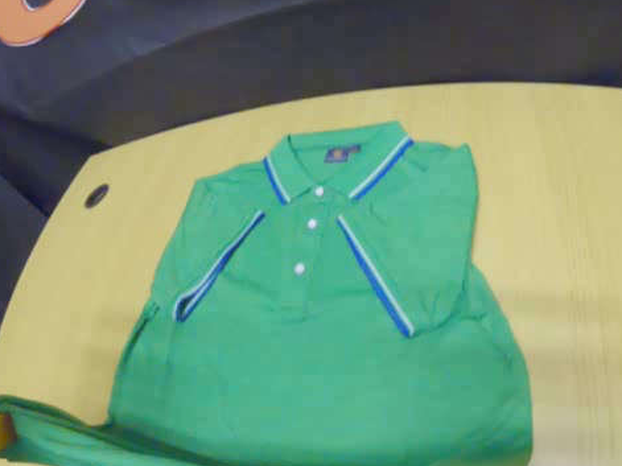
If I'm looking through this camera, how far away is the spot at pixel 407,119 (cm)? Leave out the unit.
52.8
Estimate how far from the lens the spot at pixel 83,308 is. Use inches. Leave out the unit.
19.7
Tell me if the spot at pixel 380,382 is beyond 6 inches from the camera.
Yes.
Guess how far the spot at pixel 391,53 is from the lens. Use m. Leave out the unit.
0.536
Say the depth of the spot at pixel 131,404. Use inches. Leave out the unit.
14.3
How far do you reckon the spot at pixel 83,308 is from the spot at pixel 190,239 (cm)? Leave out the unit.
18.7
